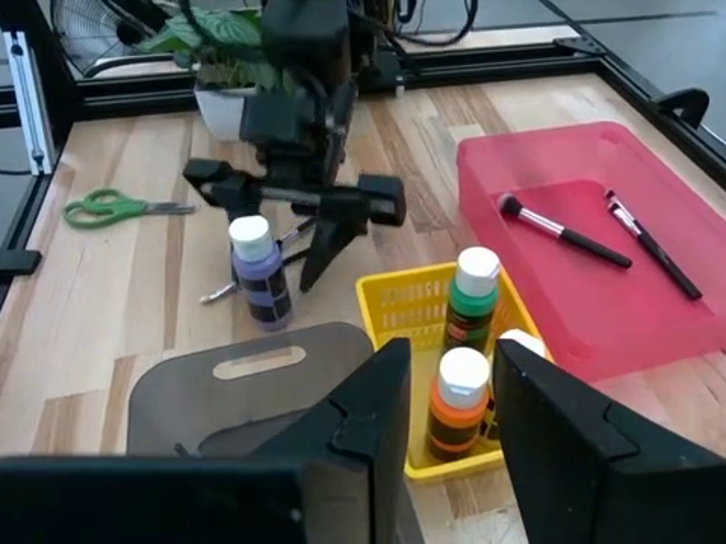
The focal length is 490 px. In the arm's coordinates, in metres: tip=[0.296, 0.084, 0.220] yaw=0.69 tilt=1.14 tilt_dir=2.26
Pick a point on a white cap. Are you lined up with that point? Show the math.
White cap: at (465, 370)
Spot straight below the gripper: below the picture
Offset right in the picture ~ 0.022 m
Offset up in the picture ~ 0.084 m
Picture right, in the arm's axes = (cos(yaw), sin(yaw)) = (cos(0.69), sin(0.69)) = (0.771, 0.637)
Picture up, in the arm's axes = (-sin(yaw), cos(yaw)) = (-0.637, 0.771)
Move = offset right * picture right + offset up * picture up = 0.022 * (0.771, 0.637) + 0.084 * (-0.637, 0.771) = (-0.037, 0.079) m
New position = tip + move = (0.296, 0.084) + (-0.037, 0.079) = (0.259, 0.163) m
Distance to move = sqrt((-0.037)**2 + 0.079**2) = 0.087 m
Lined up (within 0.02 m)? 0.087 >= 0.02, so no
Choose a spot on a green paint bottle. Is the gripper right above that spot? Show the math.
Green paint bottle: at (472, 299)
Spot straight below the gripper: below the picture
Offset right in the picture ~ 0.034 m
Offset up in the picture ~ 0.154 m
Picture right, in the arm's axes = (cos(yaw), sin(yaw)) = (cos(0.69), sin(0.69)) = (0.771, 0.637)
Picture up, in the arm's axes = (-sin(yaw), cos(yaw)) = (-0.637, 0.771)
Move = offset right * picture right + offset up * picture up = 0.034 * (0.771, 0.637) + 0.154 * (-0.637, 0.771) = (-0.072, 0.140) m
New position = tip + move = (0.296, 0.084) + (-0.072, 0.140) = (0.224, 0.224) m
Distance to move = sqrt((-0.072)**2 + 0.140**2) = 0.157 m
Lined up (within 0.02 m)? 0.157 >= 0.02, so no
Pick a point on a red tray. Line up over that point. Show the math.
Red tray: at (620, 322)
Spot straight below the gripper: below the picture
Offset right in the picture ~ 0.174 m
Offset up in the picture ~ 0.203 m
Picture right, in the arm's axes = (cos(yaw), sin(yaw)) = (cos(0.69), sin(0.69)) = (0.771, 0.637)
Picture up, in the arm's axes = (-sin(yaw), cos(yaw)) = (-0.637, 0.771)
Move = offset right * picture right + offset up * picture up = 0.174 * (0.771, 0.637) + 0.203 * (-0.637, 0.771) = (0.005, 0.267) m
New position = tip + move = (0.296, 0.084) + (0.005, 0.267) = (0.301, 0.351) m
Distance to move = sqrt(0.005**2 + 0.267**2) = 0.267 m
Already lined up (within 0.02 m)? 0.267 >= 0.02, so no
